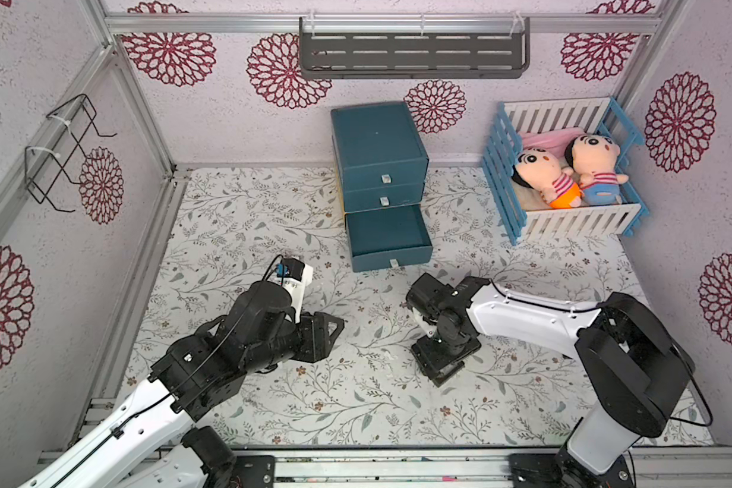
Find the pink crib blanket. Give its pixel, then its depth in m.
(557, 140), 1.148 m
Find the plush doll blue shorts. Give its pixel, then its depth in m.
(592, 157), 1.042 m
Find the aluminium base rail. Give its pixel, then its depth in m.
(703, 477), 0.773 m
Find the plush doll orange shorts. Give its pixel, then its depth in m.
(558, 185), 1.042 m
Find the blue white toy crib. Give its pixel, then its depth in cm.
(557, 167), 104.9 cm
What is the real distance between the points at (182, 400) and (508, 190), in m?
0.87
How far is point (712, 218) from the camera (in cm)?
85.3
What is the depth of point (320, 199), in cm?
116.8
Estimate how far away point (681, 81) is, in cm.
93.2
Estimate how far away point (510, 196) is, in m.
1.07
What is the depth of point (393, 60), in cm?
95.7
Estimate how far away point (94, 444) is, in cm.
44.8
